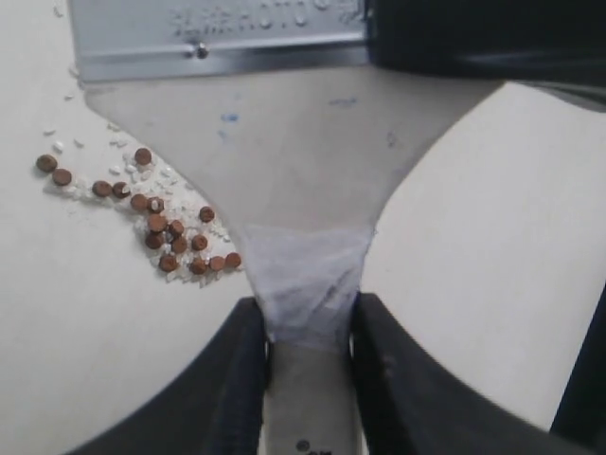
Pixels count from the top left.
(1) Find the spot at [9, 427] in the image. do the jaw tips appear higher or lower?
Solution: higher
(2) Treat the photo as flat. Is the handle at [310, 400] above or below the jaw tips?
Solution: below
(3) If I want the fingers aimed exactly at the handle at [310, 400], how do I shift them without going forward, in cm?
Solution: right: 0.0 / down: 0.5
